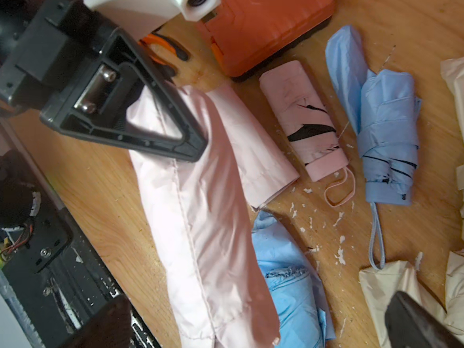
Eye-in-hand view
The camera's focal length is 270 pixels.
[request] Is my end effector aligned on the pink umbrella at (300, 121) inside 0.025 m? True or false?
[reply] False.
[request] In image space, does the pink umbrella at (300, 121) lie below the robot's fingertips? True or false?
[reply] False.
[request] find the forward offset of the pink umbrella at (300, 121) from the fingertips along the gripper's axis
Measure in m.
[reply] Counting only the direction the gripper points, the pink umbrella at (300, 121) is ahead of the jaw tips by 0.276 m.
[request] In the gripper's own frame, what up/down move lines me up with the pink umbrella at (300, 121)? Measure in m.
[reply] For the arm to point straight at the pink umbrella at (300, 121), its up/down shift in the gripper's frame is 0.032 m down.
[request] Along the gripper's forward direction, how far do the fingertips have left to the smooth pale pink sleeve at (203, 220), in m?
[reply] Along where the gripper points, the separation between its tips and the smooth pale pink sleeve at (203, 220) is 0.063 m.
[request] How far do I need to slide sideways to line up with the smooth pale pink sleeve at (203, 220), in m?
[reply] The arm's lateral step to align the jaws with the smooth pale pink sleeve at (203, 220) is 0.036 m to the left.
